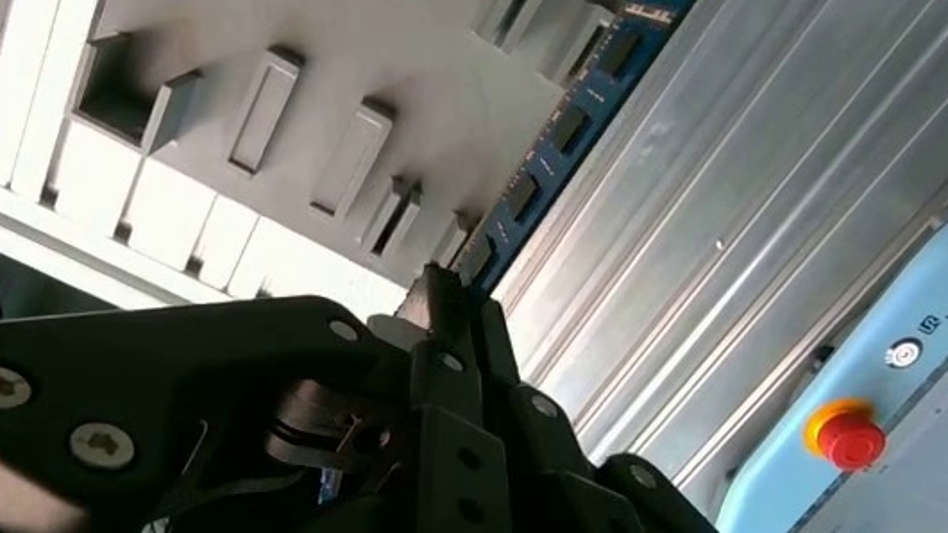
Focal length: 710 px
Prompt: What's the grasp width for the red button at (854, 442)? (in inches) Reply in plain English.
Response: The real width of the red button at (854, 442) is roughly 1.2 in.

